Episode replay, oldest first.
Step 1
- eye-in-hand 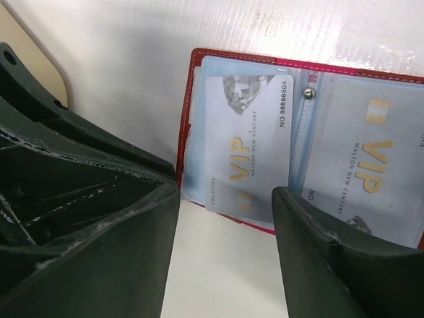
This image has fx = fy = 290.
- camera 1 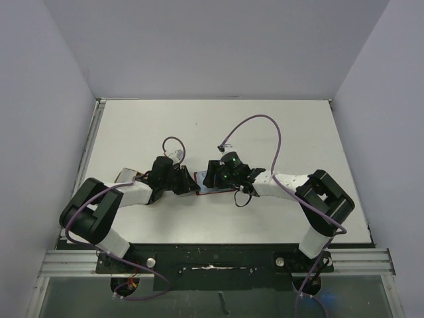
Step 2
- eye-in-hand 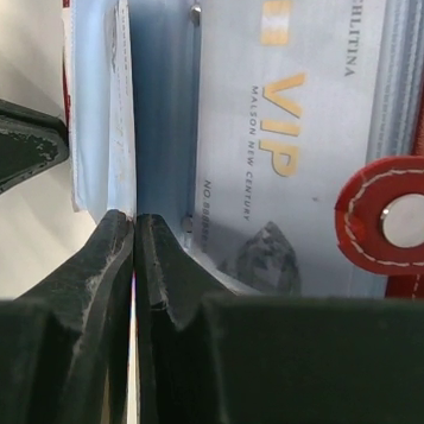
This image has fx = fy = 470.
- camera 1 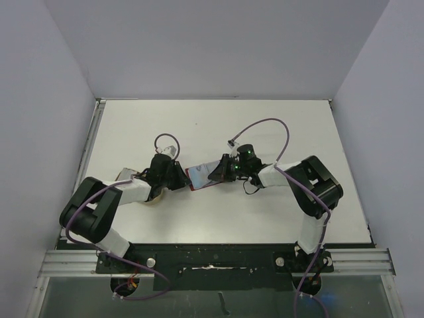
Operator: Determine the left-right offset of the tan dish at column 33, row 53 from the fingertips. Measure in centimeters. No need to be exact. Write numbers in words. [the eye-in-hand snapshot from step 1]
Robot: seventeen centimetres left
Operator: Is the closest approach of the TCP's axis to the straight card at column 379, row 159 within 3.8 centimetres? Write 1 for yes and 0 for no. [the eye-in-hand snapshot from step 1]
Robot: 0
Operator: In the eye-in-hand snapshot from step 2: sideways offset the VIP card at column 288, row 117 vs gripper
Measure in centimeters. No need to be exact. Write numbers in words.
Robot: four centimetres right
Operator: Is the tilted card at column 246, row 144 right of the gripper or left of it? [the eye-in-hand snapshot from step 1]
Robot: right
